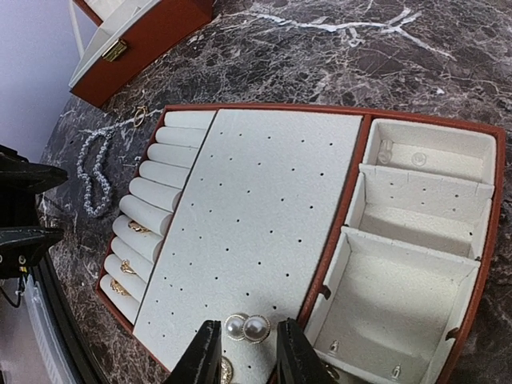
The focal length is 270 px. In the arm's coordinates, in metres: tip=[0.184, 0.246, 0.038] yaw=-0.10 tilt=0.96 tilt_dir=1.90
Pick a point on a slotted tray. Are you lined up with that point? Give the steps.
Slotted tray: pixel (264, 200)
Going straight down, the gripper lands at: (254, 330)
Offset right in the image ~ 0.002 m
Offset up in the image ~ 0.056 m
Image right, in the arm's axes = (cos(yaw), sin(yaw)) = (cos(-0.10), sin(-0.10)) = (0.995, -0.100)
Image up, in the arm's axes = (-sin(yaw), cos(yaw)) = (0.100, 0.995)
Move = offset right * image right + offset up * image up = 0.002 * (0.995, -0.100) + 0.056 * (0.100, 0.995) = (0.008, 0.056) m
Target = tip + move = (0.184, 0.246) + (0.008, 0.056) = (0.192, 0.302) m
Length of the move = sqrt(0.008**2 + 0.056**2) = 0.057 m
Lined up (within 0.02 m)? 0.057 >= 0.02, so no
